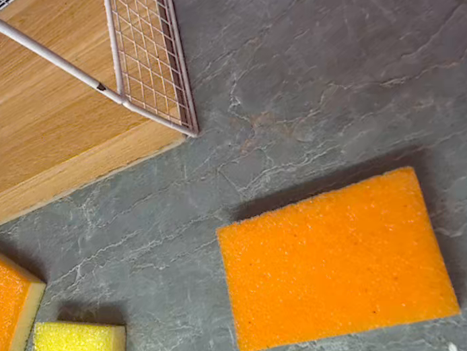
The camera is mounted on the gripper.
Which side, left or right, should the arm veer to deliberately nudge the orange-topped sponge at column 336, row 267?
right

From the middle of the image, which direction, left or right, should a sideways sweep go so that it reaches the border having never met the orange-topped sponge?
left

